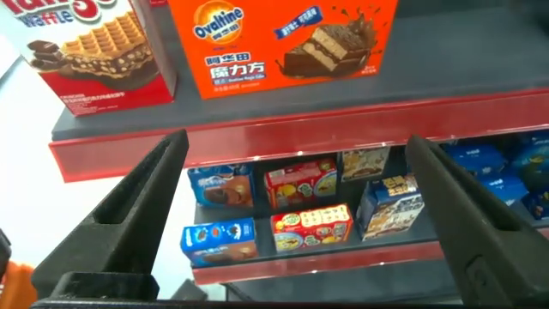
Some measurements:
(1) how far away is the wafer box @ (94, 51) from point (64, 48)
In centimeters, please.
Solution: 2.1 cm
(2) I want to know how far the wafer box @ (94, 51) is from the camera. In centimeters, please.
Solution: 22.5 cm
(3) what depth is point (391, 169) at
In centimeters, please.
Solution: 64.7 cm
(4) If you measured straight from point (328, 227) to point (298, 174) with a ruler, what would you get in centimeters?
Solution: 12.4 cm
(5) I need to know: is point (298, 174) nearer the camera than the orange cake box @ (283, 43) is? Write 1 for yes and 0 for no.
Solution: 0
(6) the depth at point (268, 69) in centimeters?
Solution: 25.3 cm
